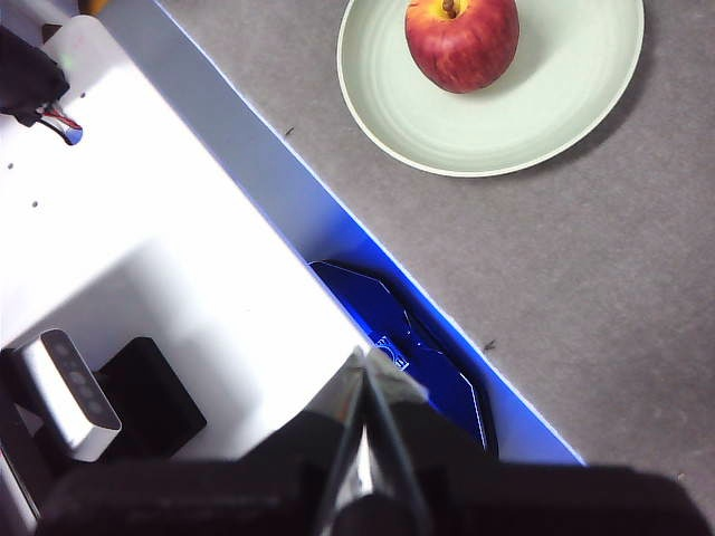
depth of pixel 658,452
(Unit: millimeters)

Its depth is about 295 mm.

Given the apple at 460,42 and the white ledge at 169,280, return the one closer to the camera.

The apple sits closer.

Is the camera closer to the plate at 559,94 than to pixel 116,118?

yes

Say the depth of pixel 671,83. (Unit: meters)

That's 0.326 m.

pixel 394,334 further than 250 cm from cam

no

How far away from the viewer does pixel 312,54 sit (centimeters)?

Maybe 39.8 cm.

